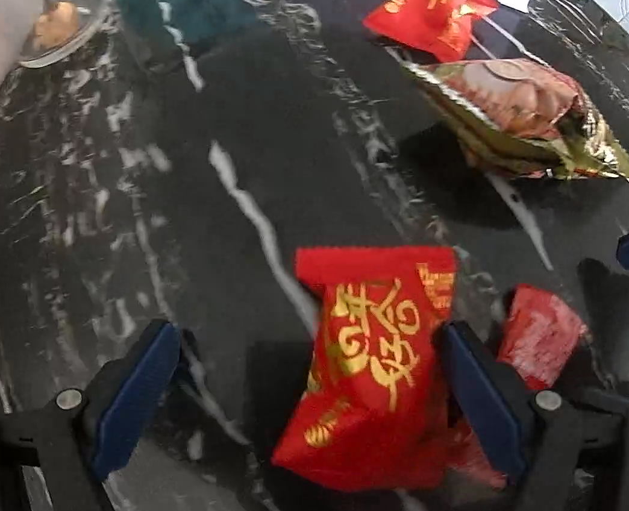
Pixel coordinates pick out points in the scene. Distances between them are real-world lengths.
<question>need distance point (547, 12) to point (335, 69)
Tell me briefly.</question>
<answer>Just about 190 mm.</answer>
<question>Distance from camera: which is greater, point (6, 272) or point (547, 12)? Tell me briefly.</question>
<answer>I think point (547, 12).</answer>
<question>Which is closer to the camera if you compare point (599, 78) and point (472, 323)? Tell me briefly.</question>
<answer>It's point (472, 323).</answer>
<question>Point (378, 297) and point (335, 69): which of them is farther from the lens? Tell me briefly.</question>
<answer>I'd go with point (335, 69).</answer>
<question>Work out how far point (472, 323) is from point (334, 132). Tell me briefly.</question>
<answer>Approximately 93 mm.</answer>
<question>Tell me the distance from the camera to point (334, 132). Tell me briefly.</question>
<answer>Around 148 mm.</answer>
